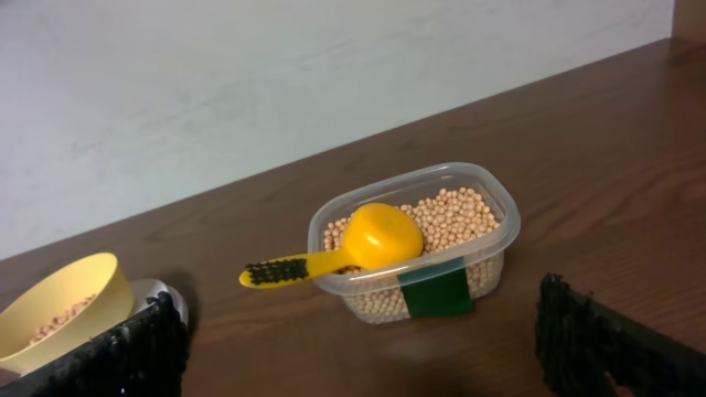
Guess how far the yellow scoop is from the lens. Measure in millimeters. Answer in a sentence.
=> It's about 268 mm away.
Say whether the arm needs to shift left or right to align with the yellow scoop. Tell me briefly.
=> Right!
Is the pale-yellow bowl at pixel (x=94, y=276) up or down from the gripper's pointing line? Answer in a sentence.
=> The gripper should go down.
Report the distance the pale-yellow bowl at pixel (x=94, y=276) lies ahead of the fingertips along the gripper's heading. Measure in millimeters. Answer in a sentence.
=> It's 228 mm.
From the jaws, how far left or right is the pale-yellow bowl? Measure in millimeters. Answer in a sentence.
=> It's 267 mm to the left.
